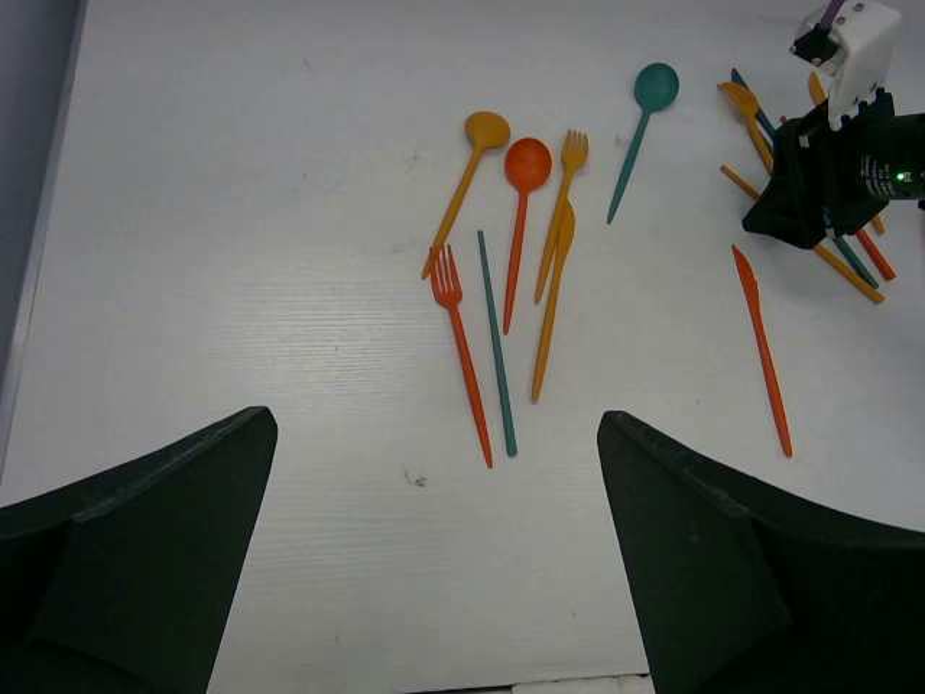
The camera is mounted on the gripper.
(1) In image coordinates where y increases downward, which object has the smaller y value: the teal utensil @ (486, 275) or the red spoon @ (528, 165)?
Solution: the red spoon
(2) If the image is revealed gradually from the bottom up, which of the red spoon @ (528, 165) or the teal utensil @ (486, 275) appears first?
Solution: the teal utensil
